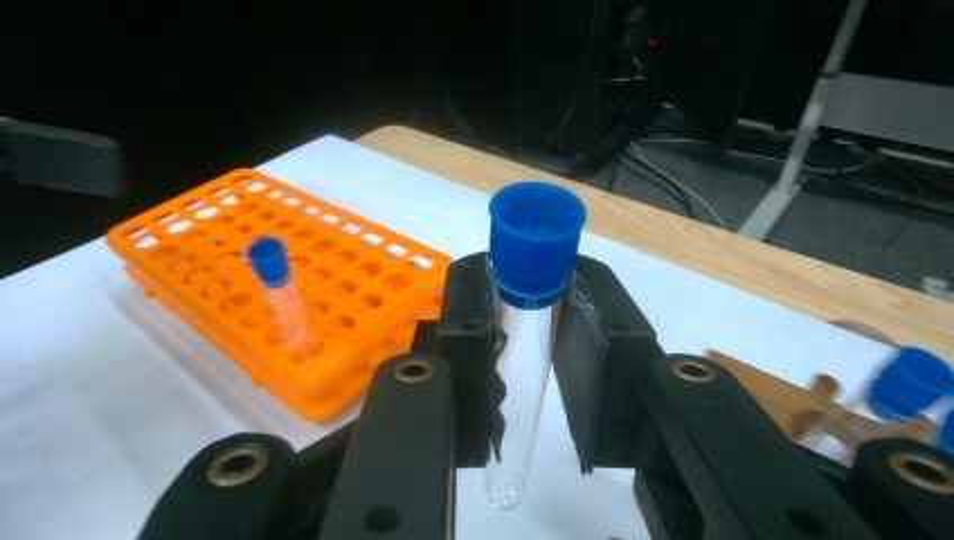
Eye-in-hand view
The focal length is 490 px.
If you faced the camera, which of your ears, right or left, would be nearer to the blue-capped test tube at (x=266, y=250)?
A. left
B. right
B
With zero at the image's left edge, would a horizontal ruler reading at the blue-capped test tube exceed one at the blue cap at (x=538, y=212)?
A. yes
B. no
B
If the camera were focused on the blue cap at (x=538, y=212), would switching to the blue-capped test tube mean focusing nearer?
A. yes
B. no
B
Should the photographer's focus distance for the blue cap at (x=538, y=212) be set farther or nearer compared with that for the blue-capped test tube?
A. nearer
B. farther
A
